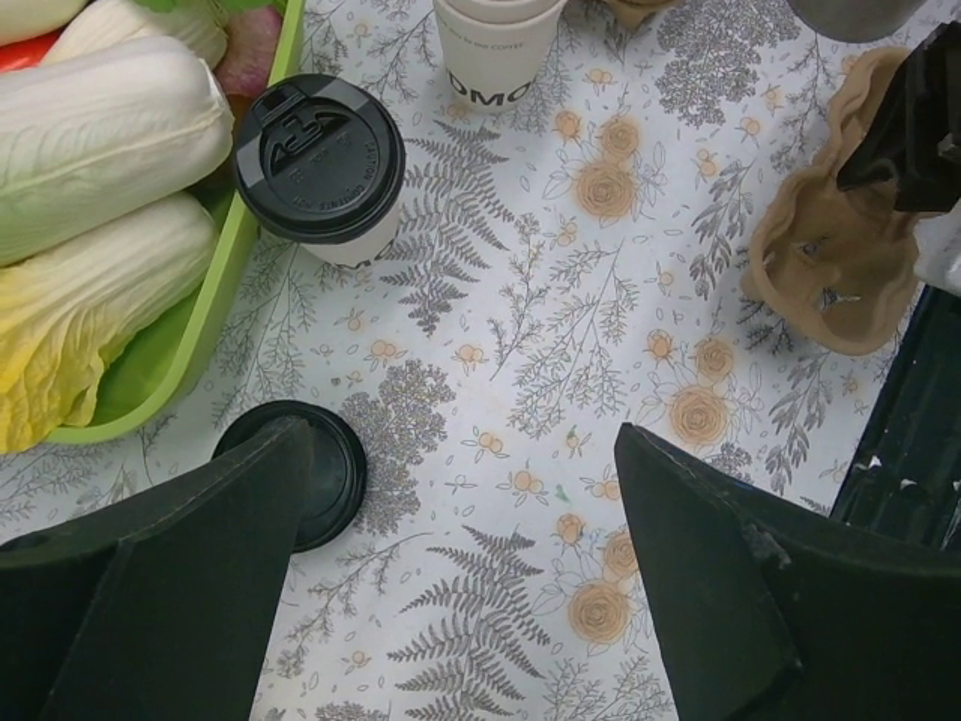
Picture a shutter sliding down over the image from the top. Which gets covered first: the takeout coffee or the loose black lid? The takeout coffee
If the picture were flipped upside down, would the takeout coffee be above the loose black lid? No
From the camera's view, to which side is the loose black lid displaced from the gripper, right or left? Left
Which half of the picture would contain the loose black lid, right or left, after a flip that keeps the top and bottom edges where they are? Right
